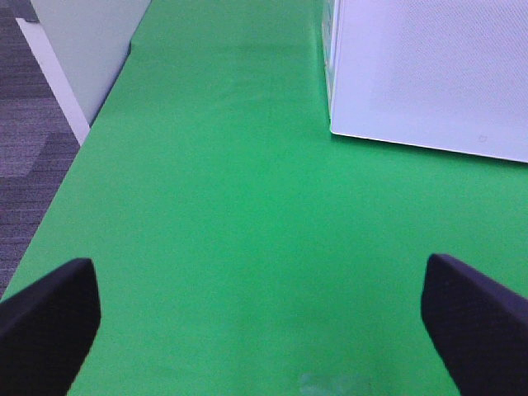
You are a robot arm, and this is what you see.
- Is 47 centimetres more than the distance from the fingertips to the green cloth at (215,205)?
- Yep
